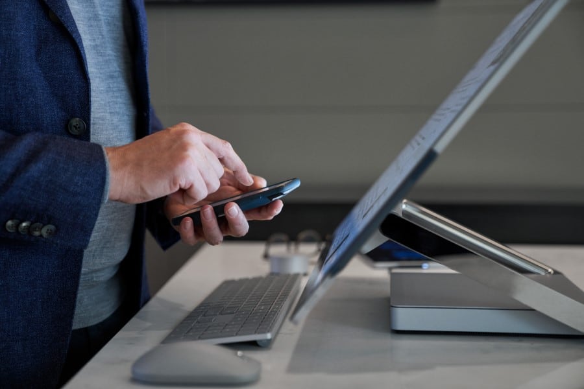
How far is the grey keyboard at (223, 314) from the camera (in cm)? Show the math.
Endpoints: (161, 342), (301, 277)
True span ≈ 22.6 cm
Span in the image = √((301 - 161)² + (342 - 277)²) = 154 px
Focal length ≈ 630 px
Depth = focal length × true span / span in the image = 630 × 22.6 / 154 = 92.5 cm
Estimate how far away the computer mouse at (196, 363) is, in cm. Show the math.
Endpoints: (133, 363), (261, 364)
True span ≈ 14.0 cm
Span in the image = √((261 - 133)² + (364 - 363)²) = 128 px
Depth = focal length × true span / span in the image = 630 × 14.0 / 128 = 68.9 cm
